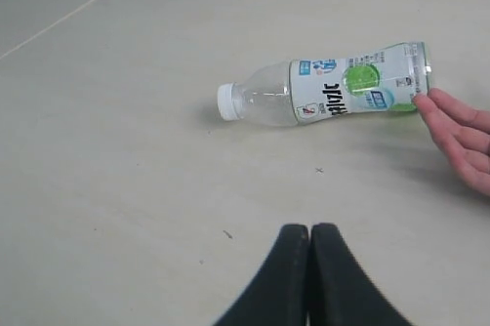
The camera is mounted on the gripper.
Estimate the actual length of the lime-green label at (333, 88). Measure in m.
~0.134 m.

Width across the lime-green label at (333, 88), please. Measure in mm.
~58 mm.

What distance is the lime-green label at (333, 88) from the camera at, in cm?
~48.1 cm.

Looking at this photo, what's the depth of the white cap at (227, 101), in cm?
~52.1 cm.

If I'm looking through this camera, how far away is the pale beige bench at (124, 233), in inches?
~18.2 in.

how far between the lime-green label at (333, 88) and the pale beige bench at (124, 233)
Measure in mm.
~246 mm.

